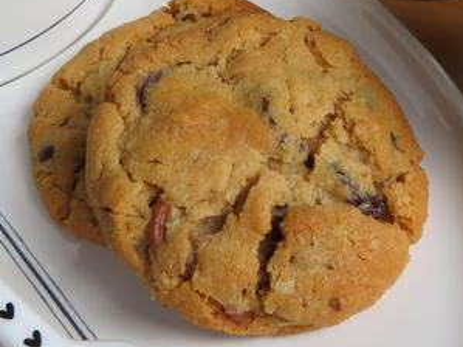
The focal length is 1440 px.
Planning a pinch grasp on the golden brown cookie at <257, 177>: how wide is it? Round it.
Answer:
I'd say 8 cm.
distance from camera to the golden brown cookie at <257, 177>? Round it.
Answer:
Looks like 32 cm.
